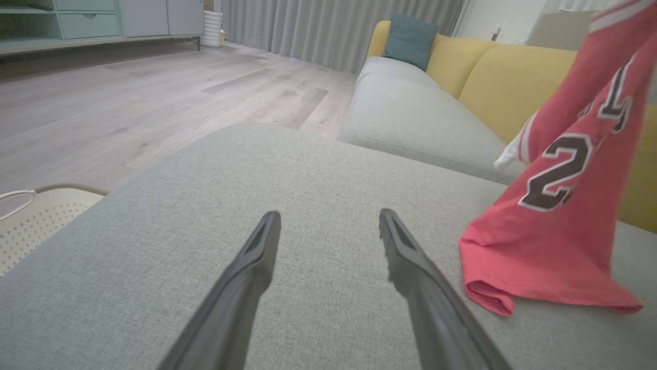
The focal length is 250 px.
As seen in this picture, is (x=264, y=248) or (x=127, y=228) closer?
(x=264, y=248)

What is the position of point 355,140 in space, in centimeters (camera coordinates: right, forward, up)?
(7.4, 67.3, 15.1)

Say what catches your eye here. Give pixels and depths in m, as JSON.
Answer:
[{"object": "garment", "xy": [559, 216], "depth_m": 0.260}]

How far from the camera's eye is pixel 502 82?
1059 millimetres

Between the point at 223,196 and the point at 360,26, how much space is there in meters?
3.672

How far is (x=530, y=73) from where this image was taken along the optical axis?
890mm

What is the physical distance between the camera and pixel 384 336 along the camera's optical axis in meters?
0.197

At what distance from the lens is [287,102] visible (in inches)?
71.09

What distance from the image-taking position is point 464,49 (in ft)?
5.249

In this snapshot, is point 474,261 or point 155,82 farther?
point 155,82

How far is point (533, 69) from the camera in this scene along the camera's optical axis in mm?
882

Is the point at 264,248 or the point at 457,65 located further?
the point at 457,65

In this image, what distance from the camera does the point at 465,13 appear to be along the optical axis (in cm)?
271.3

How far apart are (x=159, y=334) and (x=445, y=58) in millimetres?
2379

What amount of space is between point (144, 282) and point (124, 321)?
30 millimetres

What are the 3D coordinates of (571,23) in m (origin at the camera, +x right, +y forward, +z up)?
(1.186, 1.141, 0.848)

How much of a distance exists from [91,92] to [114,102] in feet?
0.634

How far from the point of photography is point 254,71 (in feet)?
7.729
